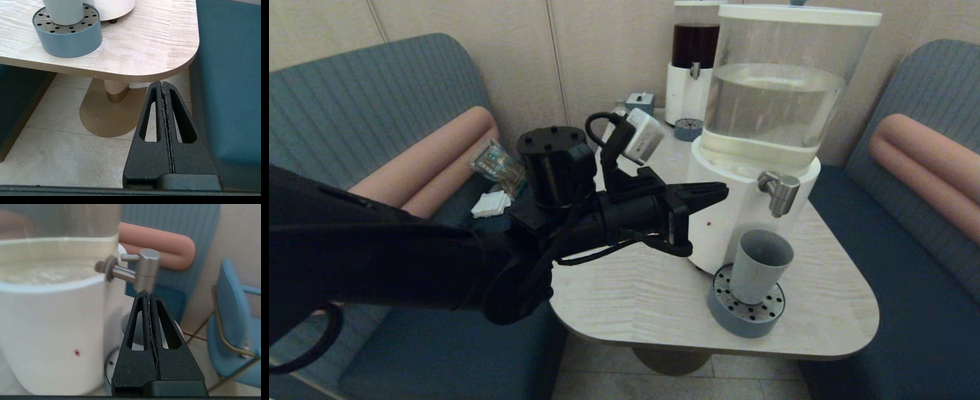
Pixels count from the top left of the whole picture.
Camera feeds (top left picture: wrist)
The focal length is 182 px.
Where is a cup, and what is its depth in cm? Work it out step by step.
Location: (60, 7)
Edges: (46, 9), (82, 9)
Size in pixels = 82 - 46 = 36 px
True size ~ 6.0 cm
Depth = focal length * true size / size in pixels = 182 * 6.0 / 36 = 30.3 cm
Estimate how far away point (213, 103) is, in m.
0.676
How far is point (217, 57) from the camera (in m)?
0.830
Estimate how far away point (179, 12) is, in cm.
46.5
